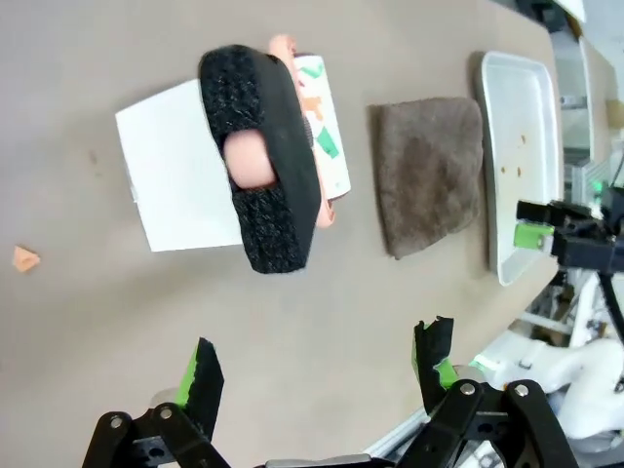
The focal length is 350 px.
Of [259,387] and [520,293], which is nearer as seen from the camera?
[259,387]

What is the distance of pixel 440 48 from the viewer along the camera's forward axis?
37.3 centimetres

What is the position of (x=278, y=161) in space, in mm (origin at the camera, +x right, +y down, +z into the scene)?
(-14, -30, 115)

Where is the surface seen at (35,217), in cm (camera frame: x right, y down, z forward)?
(-19.1, -2.3, 18.2)

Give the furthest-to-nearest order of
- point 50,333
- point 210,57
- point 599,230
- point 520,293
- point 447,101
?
point 520,293 → point 447,101 → point 599,230 → point 50,333 → point 210,57

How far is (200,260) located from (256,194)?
162 mm

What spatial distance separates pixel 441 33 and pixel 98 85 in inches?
15.42

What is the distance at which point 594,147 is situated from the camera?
132.4 centimetres

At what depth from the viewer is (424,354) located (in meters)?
0.116

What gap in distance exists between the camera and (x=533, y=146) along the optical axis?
56.8 centimetres

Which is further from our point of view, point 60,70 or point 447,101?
point 447,101

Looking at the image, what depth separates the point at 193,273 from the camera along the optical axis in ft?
0.848

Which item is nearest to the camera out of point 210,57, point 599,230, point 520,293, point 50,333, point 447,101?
point 210,57

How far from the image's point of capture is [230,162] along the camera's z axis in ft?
0.373

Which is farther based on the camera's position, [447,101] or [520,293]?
[520,293]

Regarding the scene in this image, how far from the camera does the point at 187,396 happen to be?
4.17 inches

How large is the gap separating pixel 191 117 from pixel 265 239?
111mm

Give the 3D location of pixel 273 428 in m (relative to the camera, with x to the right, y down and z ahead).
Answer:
(-0.048, 0.184, 0.333)

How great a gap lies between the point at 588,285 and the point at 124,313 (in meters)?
2.181

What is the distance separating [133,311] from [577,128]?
3438mm

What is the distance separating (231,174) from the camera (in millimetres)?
116

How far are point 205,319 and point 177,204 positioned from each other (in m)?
0.103

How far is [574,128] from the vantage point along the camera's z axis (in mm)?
2425
